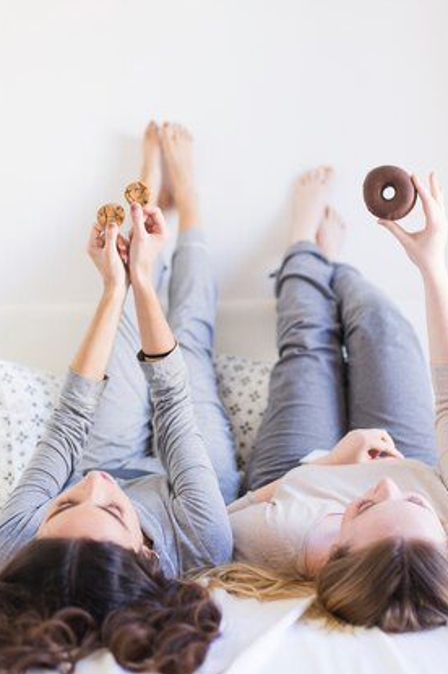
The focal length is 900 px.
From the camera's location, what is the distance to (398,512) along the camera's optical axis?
1.28m

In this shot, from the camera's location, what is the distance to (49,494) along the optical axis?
151 centimetres

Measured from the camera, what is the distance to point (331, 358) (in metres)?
2.03

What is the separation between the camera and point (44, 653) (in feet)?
3.53

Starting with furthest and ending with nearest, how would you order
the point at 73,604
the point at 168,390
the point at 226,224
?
the point at 226,224 > the point at 168,390 > the point at 73,604

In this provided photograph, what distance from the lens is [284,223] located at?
7.88 feet

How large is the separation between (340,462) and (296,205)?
0.88 metres

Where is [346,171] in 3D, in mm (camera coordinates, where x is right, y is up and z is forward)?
(328, 443, 2368)

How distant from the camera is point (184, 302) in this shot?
85.7 inches

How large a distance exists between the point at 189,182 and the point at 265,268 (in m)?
0.31

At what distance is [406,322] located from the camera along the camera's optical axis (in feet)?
6.67

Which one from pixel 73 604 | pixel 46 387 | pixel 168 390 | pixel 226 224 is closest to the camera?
pixel 73 604

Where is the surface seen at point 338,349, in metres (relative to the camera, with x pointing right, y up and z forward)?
(0.26, -0.03, 2.07)

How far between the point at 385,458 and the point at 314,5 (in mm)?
1303

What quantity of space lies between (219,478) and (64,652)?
828mm

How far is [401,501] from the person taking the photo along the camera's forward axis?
52.1 inches

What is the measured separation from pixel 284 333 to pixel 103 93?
84cm

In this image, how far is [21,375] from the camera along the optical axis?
2023mm

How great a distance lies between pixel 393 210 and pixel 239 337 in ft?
3.03

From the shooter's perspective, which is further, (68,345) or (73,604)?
(68,345)

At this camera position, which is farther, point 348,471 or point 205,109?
point 205,109

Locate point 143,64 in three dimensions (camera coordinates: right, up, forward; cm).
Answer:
(-22, 73, 237)
